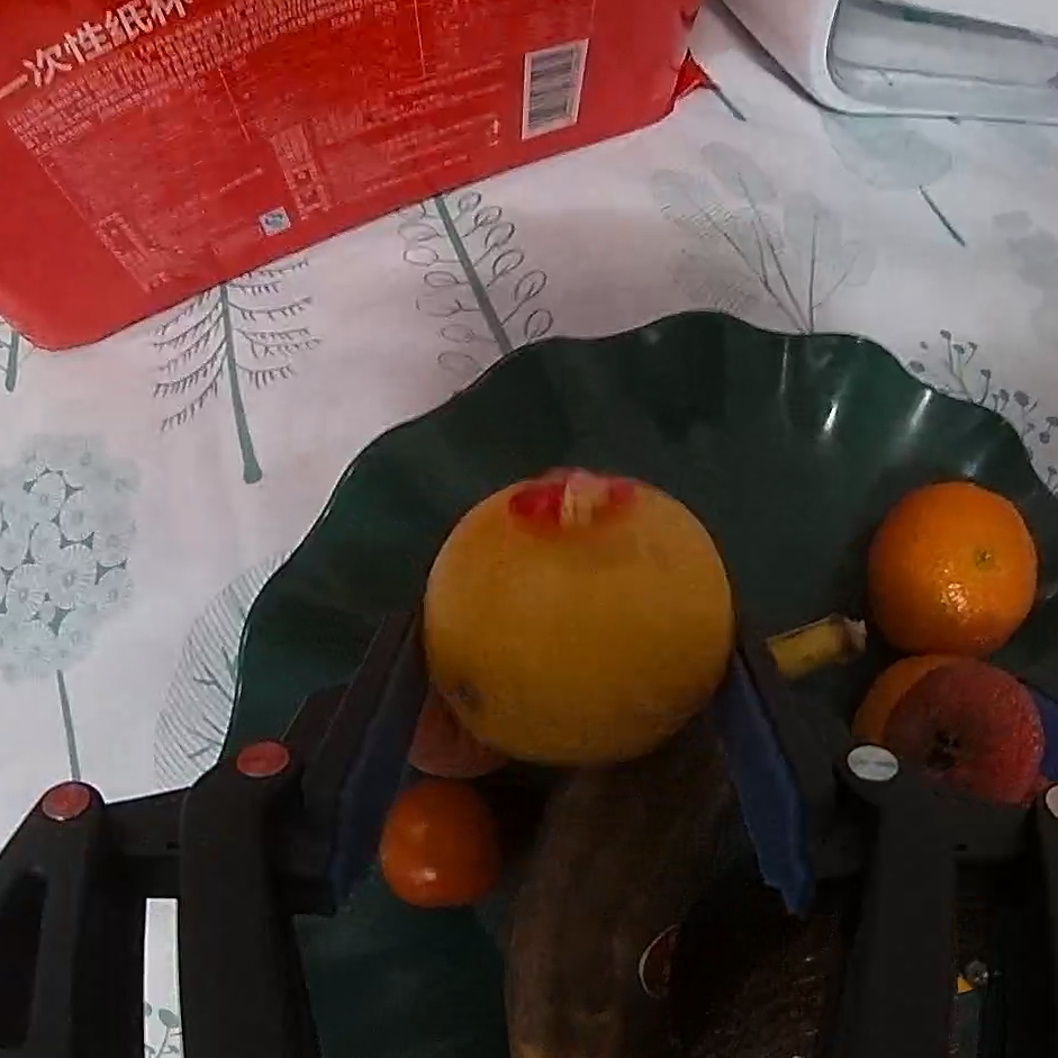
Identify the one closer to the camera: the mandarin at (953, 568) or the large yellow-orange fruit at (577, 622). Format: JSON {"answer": "large yellow-orange fruit"}
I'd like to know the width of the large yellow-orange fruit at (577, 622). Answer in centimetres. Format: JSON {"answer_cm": 4.9}
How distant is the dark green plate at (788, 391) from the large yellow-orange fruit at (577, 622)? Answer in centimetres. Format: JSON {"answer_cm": 11.2}
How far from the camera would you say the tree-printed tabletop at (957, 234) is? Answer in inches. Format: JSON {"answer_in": 9.3}
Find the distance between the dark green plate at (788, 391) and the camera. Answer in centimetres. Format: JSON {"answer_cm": 18.0}
